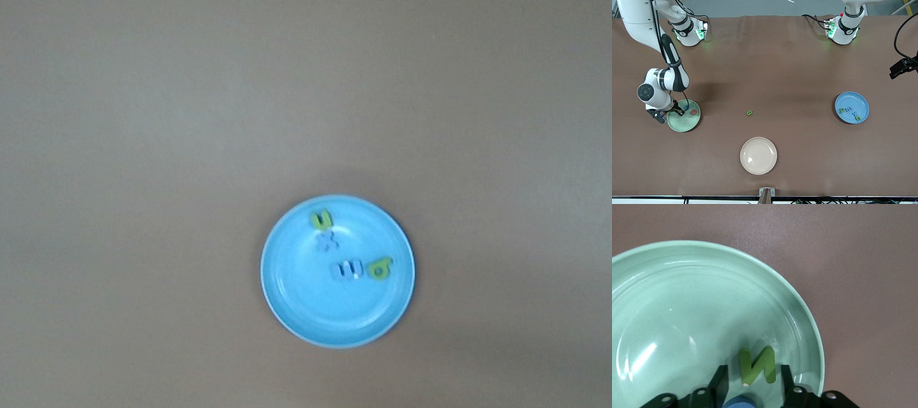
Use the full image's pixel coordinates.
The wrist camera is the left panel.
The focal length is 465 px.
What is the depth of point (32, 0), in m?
0.59
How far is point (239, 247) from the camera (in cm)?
62.8
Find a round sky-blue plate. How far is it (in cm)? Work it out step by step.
Position in the image: (312, 314)
Endpoints: (260, 272), (415, 272)
Apparent size = 415 - 260 = 155 px
Actual size ≈ 20.1 cm
Distance from the camera = focal length · actual size / apparent size = 465 · 20.1 / 155 = 60.3 cm
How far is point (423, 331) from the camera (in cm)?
63.2
